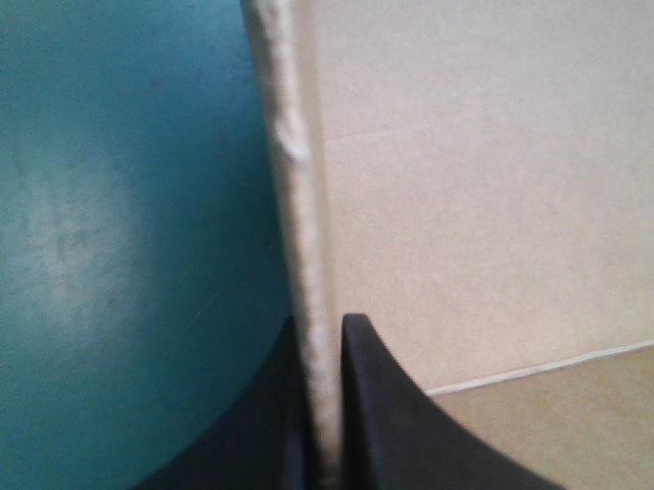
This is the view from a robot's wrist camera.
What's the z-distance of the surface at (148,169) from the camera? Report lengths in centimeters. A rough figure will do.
21 centimeters

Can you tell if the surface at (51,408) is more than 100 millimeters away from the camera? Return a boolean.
True

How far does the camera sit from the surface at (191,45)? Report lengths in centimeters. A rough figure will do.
21 centimeters

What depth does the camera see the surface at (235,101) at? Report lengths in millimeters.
213 millimeters

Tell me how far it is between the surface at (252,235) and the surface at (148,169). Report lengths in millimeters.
52 millimeters

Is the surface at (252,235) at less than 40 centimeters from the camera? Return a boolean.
True

